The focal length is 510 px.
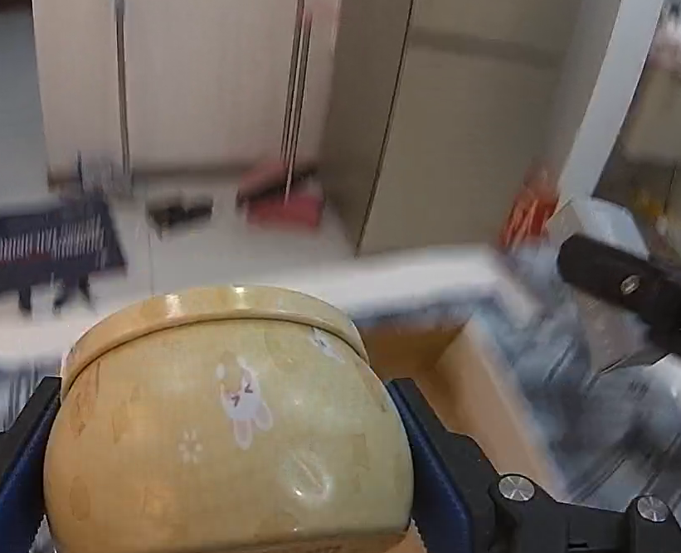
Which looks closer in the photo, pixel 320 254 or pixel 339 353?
pixel 339 353

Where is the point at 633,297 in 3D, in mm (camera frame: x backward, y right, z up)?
(-147, 97, -8)

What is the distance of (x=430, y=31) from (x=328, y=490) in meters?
1.211

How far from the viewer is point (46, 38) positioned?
1.176m

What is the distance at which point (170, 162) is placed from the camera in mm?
1608

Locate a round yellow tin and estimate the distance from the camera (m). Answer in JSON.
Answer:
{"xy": [228, 436], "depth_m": 0.068}

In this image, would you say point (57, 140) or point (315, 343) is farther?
point (57, 140)

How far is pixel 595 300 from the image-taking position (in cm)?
16.9

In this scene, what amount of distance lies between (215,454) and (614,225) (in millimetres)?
174

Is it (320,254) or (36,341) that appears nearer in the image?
(36,341)

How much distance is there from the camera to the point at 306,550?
6.9 cm

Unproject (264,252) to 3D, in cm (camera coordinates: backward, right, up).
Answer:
(-149.8, -22.5, 7.1)

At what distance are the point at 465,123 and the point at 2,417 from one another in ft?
4.258

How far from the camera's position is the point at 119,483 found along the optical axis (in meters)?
0.064

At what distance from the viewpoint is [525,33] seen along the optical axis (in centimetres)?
116.4

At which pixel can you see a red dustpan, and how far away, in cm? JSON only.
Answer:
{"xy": [286, 204], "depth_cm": 157.5}

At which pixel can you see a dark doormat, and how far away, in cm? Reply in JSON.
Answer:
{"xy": [53, 245], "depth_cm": 131.9}

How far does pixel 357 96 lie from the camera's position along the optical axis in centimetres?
142.0

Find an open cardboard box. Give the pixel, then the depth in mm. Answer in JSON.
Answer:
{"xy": [469, 378], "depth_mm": 311}

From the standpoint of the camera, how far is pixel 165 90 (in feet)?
4.672

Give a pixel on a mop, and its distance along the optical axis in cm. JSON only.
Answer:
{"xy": [121, 6], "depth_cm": 118.6}
